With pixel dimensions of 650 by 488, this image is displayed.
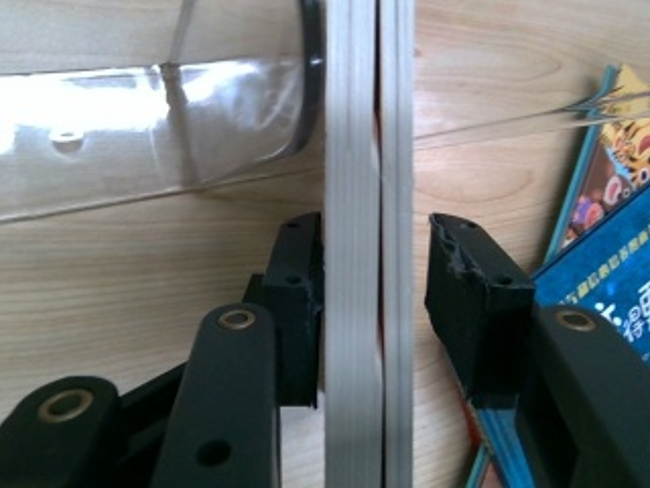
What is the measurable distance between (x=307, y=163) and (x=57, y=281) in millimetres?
105

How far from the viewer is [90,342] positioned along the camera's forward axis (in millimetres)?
164

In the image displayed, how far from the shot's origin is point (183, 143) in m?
0.171

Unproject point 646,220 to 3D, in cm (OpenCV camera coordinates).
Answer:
(18.3, -1.3, 24.6)

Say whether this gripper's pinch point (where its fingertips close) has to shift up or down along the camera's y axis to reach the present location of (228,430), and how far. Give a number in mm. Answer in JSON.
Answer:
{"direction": "down", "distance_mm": 20}

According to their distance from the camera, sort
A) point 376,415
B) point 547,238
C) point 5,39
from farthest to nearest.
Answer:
point 547,238, point 5,39, point 376,415

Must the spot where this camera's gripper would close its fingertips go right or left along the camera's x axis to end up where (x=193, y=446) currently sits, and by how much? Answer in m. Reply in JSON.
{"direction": "left", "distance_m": 0.027}

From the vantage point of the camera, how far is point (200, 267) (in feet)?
0.581

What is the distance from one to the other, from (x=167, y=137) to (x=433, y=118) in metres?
0.125

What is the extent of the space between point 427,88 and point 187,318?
15.3 cm

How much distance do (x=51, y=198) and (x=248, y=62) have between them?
9.0 cm

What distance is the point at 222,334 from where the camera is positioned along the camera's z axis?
71mm

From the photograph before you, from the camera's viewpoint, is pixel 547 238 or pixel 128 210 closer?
pixel 128 210

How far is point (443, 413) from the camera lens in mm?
234

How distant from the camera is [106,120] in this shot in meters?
0.159

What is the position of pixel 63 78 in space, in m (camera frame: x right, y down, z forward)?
(-0.090, -0.057, 0.153)

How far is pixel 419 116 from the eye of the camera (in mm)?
212

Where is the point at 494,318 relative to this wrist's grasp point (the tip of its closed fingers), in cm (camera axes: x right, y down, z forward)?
(1.8, 1.1, -3.4)

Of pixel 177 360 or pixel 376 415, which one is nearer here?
pixel 376 415

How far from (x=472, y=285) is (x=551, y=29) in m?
0.228

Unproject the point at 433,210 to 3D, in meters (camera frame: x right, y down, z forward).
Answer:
(0.055, -0.017, 0.221)

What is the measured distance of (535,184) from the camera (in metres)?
0.247

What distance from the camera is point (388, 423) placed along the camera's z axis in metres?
0.075

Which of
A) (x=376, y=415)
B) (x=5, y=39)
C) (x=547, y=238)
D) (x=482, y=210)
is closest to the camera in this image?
(x=376, y=415)

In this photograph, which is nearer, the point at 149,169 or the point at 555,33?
the point at 149,169

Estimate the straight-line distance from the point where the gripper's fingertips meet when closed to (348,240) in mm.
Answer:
39

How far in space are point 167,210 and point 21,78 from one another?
63 millimetres
